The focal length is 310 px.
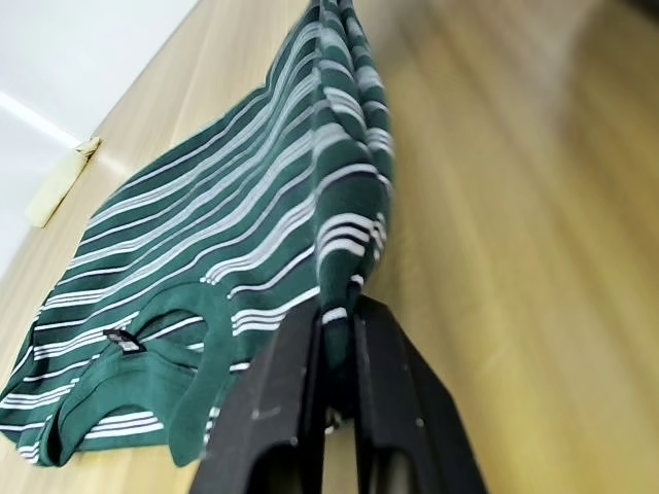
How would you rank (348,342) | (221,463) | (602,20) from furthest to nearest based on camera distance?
(602,20)
(348,342)
(221,463)

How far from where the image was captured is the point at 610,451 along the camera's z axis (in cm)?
8.0

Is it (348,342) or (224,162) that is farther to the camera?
(224,162)

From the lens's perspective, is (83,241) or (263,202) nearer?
(263,202)

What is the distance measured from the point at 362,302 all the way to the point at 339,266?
0.038ft

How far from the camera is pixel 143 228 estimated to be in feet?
0.879

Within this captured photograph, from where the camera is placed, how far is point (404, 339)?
0.230 ft

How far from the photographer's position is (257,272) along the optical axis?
15.3cm

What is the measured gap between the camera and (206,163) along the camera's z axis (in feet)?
0.857

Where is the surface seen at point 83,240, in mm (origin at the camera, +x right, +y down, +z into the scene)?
(-245, -23, 307)

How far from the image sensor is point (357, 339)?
7.0cm

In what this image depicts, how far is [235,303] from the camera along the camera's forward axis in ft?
0.492

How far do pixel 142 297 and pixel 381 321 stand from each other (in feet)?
0.655

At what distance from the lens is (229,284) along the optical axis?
160mm

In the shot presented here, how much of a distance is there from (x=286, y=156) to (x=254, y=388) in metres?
0.149

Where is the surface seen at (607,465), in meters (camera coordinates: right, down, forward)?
(0.070, 0.052, 0.078)

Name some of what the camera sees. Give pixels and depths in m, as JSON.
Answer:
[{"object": "small dark label", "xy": [120, 337], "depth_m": 0.193}]

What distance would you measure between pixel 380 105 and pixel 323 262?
80 mm
